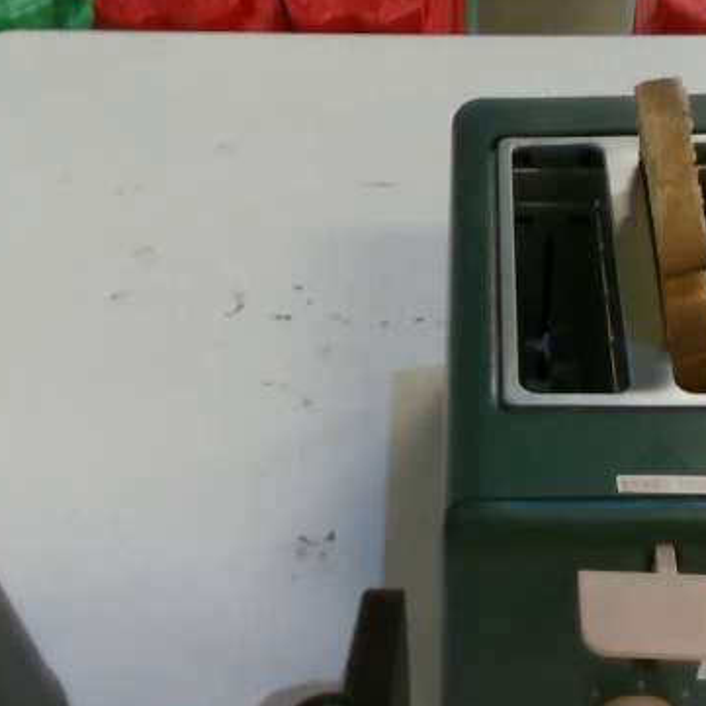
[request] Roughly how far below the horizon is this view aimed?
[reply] 44 degrees
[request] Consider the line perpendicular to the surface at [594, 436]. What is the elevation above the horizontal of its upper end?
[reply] 88 degrees
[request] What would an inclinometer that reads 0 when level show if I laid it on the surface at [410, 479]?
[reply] 0 degrees
